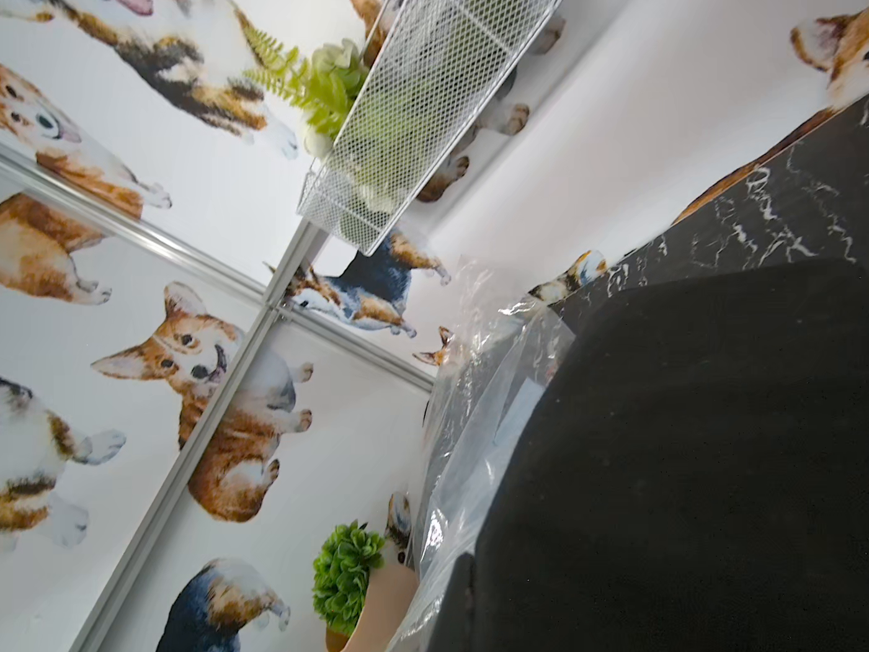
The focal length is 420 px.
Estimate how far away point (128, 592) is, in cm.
60.6
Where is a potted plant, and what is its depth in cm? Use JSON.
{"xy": [366, 587], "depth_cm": 61.1}
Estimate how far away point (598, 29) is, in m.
0.47
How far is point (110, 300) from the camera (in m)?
0.73
